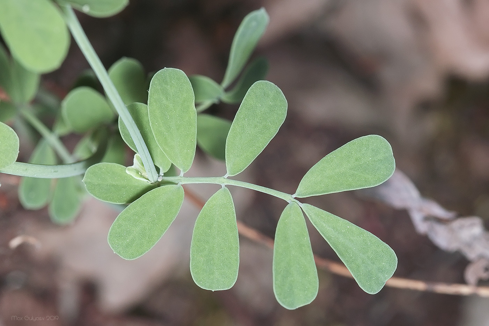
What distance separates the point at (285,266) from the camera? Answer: Roughly 2.9 in.
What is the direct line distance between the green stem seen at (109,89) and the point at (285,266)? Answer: The distance is about 1.4 in.
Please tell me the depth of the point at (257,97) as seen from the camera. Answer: I'd say 2.9 in.
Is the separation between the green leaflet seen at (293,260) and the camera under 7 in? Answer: yes
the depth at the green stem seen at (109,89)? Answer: The camera is 2.7 in from the green stem seen at (109,89).
